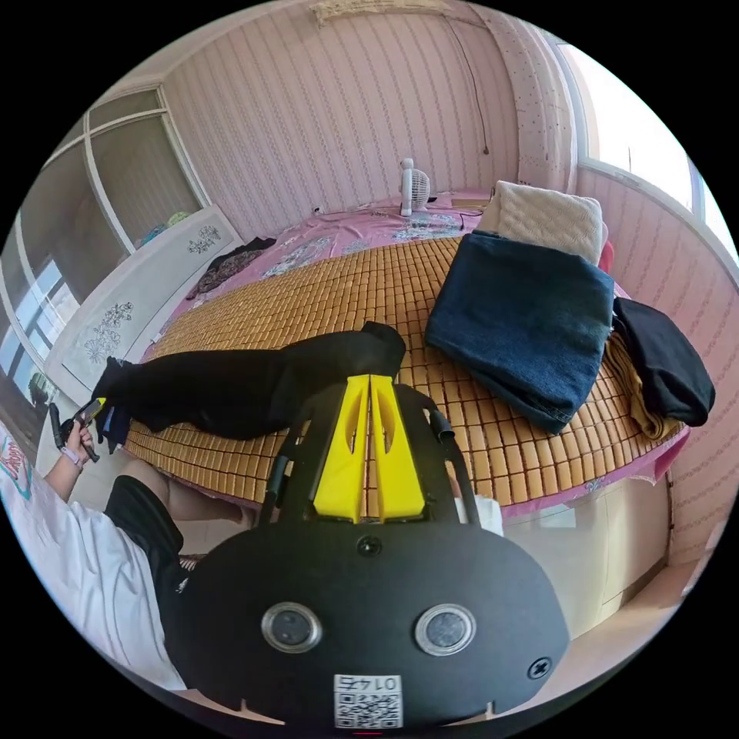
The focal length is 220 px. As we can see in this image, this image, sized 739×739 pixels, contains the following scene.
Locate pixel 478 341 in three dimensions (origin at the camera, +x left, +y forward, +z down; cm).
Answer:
(-16.6, 30.6, -5.3)

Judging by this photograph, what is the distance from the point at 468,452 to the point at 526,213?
44.9 centimetres

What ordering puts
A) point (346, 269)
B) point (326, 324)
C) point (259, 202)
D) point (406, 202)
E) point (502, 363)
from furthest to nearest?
1. point (259, 202)
2. point (406, 202)
3. point (346, 269)
4. point (326, 324)
5. point (502, 363)

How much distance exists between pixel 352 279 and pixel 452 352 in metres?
0.446

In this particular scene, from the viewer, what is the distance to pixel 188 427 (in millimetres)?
429

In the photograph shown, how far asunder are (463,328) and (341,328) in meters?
0.272

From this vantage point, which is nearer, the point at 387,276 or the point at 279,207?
the point at 387,276

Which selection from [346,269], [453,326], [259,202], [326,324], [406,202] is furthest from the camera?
[259,202]

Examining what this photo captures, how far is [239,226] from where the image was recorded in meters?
1.520

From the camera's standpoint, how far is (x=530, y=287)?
271 millimetres

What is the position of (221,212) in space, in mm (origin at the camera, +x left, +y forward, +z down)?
(1383, 1371, -1515)

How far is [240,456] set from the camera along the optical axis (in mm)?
349

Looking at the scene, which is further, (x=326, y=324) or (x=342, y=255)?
(x=342, y=255)

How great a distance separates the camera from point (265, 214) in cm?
147.1

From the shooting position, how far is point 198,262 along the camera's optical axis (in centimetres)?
122.3

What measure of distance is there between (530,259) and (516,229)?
11.3 centimetres

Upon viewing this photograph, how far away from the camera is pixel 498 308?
0.305 metres

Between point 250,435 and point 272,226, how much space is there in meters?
2.003

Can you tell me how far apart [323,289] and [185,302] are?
1.229 metres

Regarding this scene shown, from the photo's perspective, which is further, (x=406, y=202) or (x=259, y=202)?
(x=259, y=202)

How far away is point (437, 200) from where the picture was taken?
3.572 feet

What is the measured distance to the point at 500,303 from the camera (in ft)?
0.993

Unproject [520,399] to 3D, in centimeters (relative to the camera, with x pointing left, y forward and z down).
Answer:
(-21.0, 25.9, 3.2)
